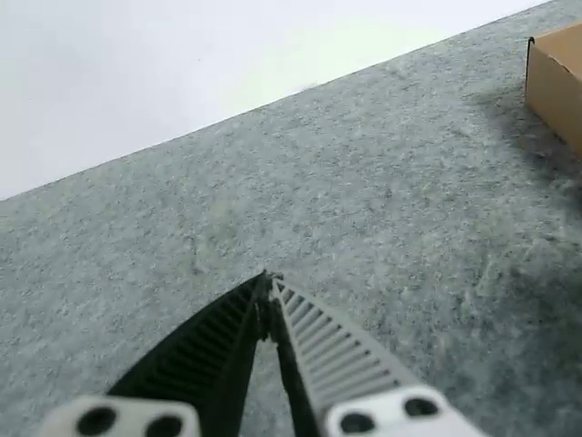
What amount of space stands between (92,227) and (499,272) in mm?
297

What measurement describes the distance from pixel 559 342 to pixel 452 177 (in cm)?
12.0

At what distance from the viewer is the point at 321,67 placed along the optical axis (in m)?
0.397

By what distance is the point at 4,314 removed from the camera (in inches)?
11.28

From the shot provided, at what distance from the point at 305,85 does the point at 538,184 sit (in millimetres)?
238

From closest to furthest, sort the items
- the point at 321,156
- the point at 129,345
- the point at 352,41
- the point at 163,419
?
the point at 163,419, the point at 129,345, the point at 321,156, the point at 352,41

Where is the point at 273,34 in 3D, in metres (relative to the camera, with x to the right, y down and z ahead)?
(-0.016, -0.165, 0.368)

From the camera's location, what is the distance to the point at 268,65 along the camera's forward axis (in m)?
0.384

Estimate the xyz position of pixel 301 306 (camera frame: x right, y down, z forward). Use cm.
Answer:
(0.3, 2.4, 11.2)

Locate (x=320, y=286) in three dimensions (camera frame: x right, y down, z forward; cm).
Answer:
(1.6, 3.8, 23.2)

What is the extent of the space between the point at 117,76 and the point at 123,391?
0.343 meters

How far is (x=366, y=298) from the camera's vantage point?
0.713 ft

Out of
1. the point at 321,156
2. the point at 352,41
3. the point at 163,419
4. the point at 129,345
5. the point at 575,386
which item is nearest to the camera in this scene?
the point at 163,419

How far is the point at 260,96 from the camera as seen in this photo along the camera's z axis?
1.318 feet

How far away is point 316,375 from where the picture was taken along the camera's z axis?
0.283 ft

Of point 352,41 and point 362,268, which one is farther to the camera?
point 352,41

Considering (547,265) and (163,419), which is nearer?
(163,419)

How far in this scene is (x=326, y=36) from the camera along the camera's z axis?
38.0 centimetres

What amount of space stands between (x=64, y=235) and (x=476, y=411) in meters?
0.318

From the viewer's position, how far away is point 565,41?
10.53 inches

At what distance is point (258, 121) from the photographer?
388mm

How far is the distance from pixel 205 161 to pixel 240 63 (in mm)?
97

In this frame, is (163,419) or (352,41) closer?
(163,419)
